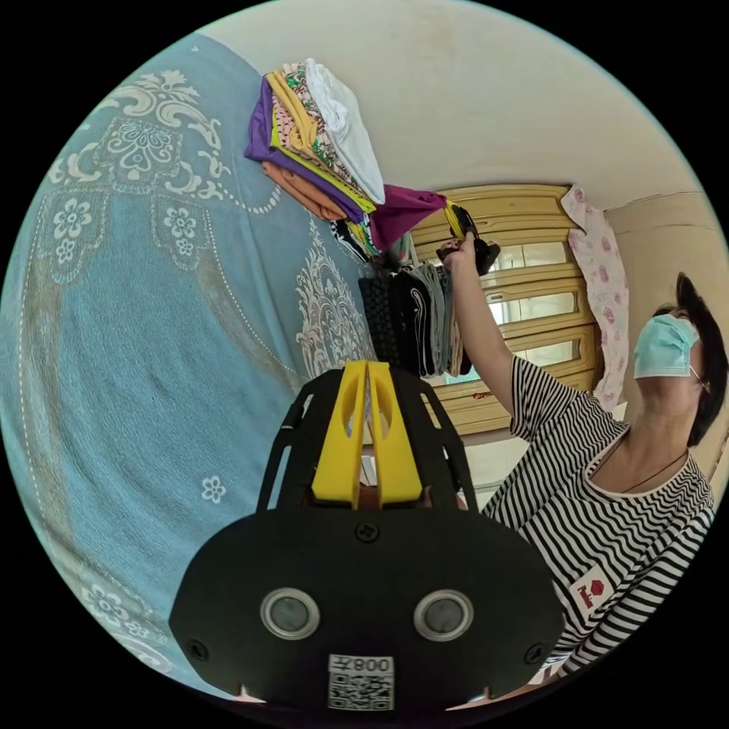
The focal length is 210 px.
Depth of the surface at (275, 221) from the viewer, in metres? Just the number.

0.29

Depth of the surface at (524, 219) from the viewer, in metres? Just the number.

1.03

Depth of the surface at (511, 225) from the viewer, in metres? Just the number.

1.08

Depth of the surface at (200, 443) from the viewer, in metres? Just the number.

0.14

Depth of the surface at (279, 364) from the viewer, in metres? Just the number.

0.27

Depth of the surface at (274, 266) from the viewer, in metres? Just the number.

0.28

